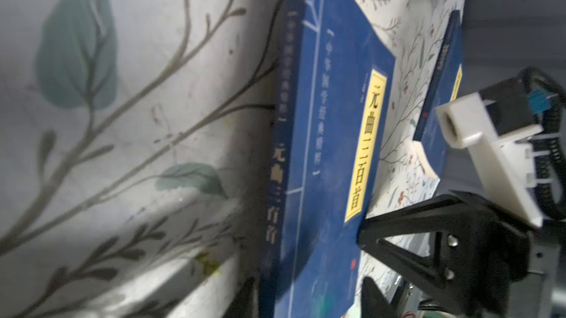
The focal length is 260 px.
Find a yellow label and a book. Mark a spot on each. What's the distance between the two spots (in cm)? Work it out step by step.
Yellow label: pixel (377, 82), depth: about 15.0 cm
Book: pixel (428, 140), depth: about 33.0 cm
Difference in the image plane: about 11.8 cm
Depth difference = 33.0 - 15.0 = 18.0 cm
Total distance = sqrt(difference in the image plane^2 + depth difference^2) = sqrt(11.8^2 + 18.0^2) = 21.5 cm
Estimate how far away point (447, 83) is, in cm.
35.5
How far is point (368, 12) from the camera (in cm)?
15.9
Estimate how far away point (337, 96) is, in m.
0.106
